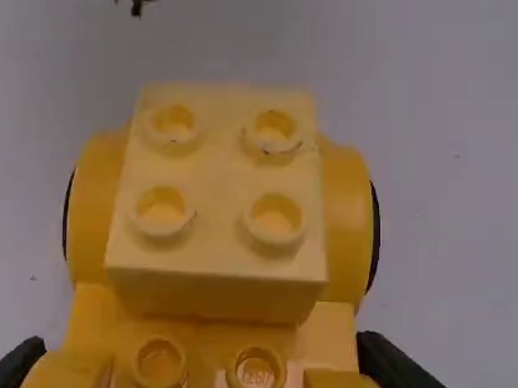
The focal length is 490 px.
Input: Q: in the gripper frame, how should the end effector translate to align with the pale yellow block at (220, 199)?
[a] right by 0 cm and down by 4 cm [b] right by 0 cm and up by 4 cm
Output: b
